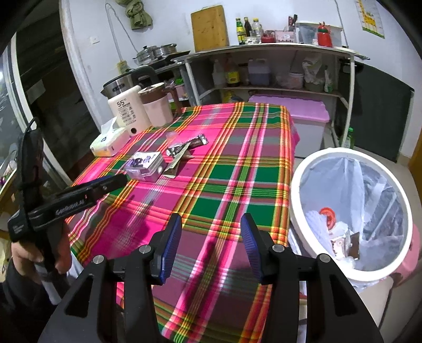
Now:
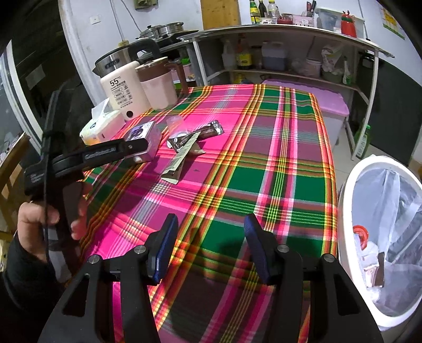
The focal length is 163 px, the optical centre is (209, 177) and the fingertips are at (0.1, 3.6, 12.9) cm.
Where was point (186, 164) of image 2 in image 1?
[181, 165]
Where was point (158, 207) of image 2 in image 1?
[161, 194]
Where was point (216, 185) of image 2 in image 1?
[201, 177]
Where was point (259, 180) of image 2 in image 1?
[230, 172]
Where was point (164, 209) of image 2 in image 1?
[165, 195]
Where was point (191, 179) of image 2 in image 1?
[184, 175]
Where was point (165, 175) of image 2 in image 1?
[166, 172]
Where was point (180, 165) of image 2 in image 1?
[176, 165]
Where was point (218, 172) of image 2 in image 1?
[203, 169]
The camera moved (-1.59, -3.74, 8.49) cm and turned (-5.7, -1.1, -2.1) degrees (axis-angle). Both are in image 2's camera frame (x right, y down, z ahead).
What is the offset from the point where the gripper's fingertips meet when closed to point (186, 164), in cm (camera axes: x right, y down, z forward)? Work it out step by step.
Same point in image 1: (181, 165)
Lens distortion: small
With the camera's turn undone = (181, 165) rotated by (5.7, 1.1, 2.1) degrees = (185, 148)
Shift in y = 148 - 164 = -16 px
Pixels from centre = 148 - 177 = -29 px
Depth = (focal length * move down - pixels from centre * move ahead) / shift = (163 * (-3.74) - (-29) * 8.49) / (-16) = (-609.62 - (-246.21)) / (-16) = -363.41 / (-16) = 22.7 cm
Right of the camera = (x - centre x) * depth / focal length = (186 - 209) * 22.7 / 163 = -3.2 cm
Down from the camera = (y - centre y) * depth / focal length = (164 - 177) * 22.7 / 163 = -1.8 cm
Offset = (right, down, depth) - fingertips = (-3.2, -1.8, 22.7) - (0.1, 3.6, 12.9) = (-3.3, -5.4, 9.8) cm
Between the fingers? no
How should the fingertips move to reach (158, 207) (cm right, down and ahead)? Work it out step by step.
Same point in image 1: (161, 194)
Lens distortion: small
With the camera's turn undone = (161, 194) rotated by (5.7, 1.1, 2.1) degrees = (164, 176)
Shift in y = 176 - 207 = -31 px
Pixels from centre = 176 - 177 = -1 px
Depth = (focal length * move down - pixels from centre * move ahead) / shift = (163 * (-3.74) - (-1) * 8.49) / (-31) = (-609.62 - (-8.49)) / (-31) = -601.13 / (-31) = 19.4 cm
Right of the camera: about -6.4 cm
Down from the camera: about 3.7 cm
Offset = (right, down, depth) - fingertips = (-6.4, 3.7, 19.4) - (0.1, 3.6, 12.9) = (-6.5, 0.1, 6.5) cm
Between the fingers? no
